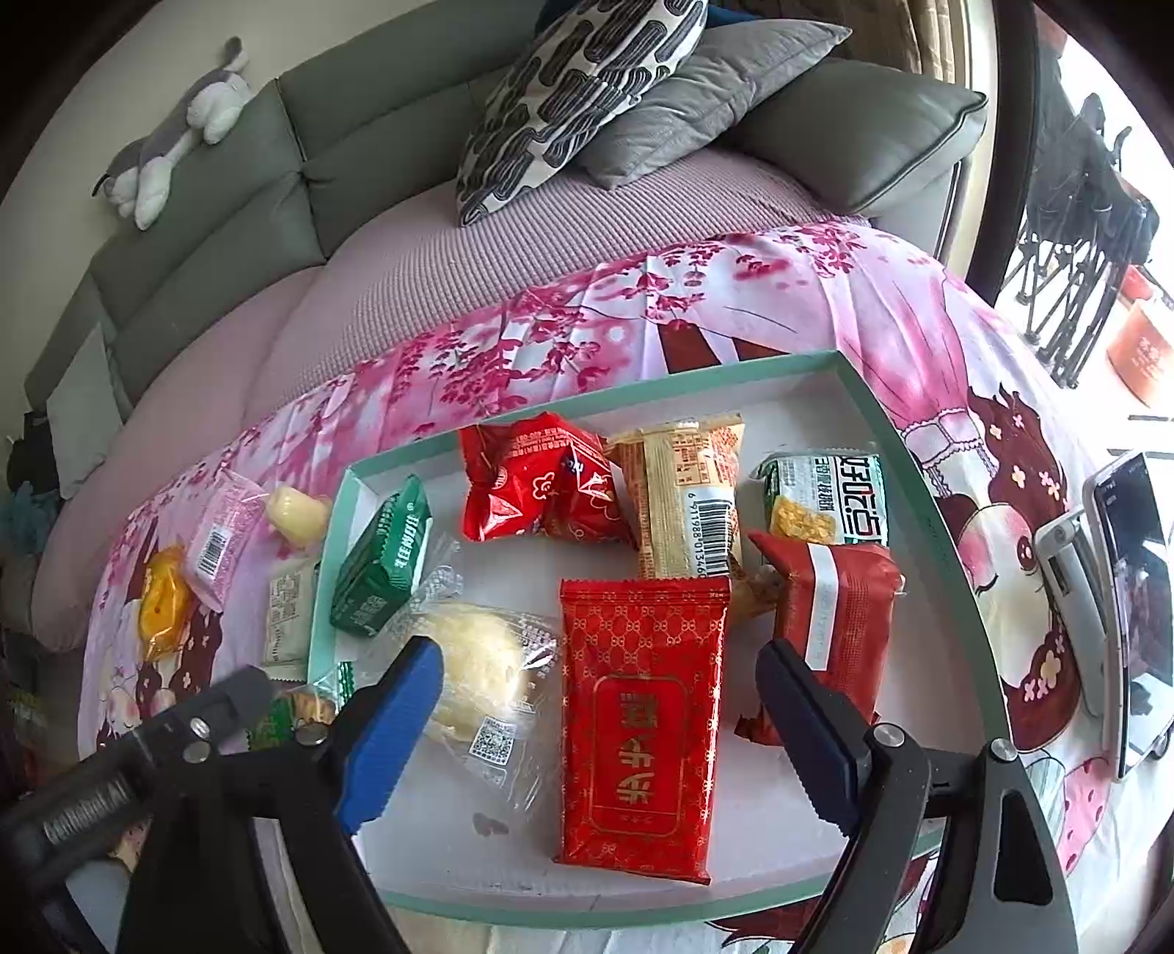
If the robot picked up the pink packet located at <221, 536>, would it need to carry it left or right to reach the tray located at <807, 410>?
Right.
If the green box located at <382, 566> were picked up and set down at the long red packet located at <639, 720>, which way would it have moved across the image: left or right?
Right.
To reach the round bun in this image, which way should the tray located at <807, 410> go vertically?
Down.
